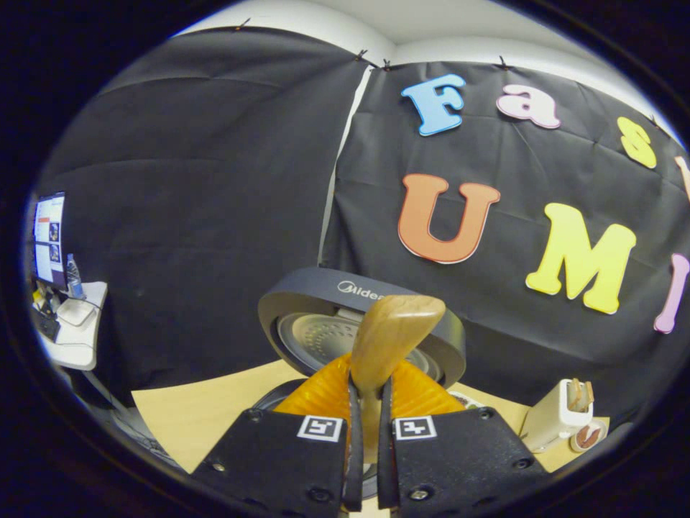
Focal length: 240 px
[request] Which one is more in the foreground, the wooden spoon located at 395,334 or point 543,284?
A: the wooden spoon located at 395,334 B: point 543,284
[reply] A
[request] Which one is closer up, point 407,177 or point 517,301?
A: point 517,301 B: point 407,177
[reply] A
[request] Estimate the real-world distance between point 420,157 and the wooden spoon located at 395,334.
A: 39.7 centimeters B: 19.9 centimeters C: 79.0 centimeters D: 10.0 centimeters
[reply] C
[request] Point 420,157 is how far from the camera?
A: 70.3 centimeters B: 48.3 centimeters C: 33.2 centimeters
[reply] A
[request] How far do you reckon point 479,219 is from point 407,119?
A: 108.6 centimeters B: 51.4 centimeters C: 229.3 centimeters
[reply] B
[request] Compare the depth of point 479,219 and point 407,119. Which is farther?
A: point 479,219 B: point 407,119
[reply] B
